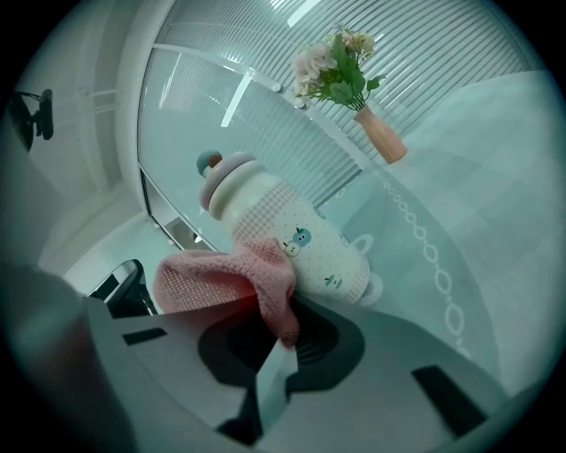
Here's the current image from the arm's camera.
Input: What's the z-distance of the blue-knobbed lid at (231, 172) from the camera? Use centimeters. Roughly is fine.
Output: 9 centimeters
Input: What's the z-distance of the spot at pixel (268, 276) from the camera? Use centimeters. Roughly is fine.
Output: 9 centimeters
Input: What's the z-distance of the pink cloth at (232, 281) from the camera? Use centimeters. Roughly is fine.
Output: 9 centimeters
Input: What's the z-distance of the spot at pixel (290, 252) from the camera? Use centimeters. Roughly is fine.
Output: 9 centimeters
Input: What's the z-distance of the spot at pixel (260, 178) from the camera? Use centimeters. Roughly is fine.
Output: 10 centimeters
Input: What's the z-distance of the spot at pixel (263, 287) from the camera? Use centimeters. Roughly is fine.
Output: 8 centimeters
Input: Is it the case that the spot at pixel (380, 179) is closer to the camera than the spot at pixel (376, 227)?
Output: No
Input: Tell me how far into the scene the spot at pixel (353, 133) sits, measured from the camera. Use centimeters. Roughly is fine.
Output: 33 centimeters
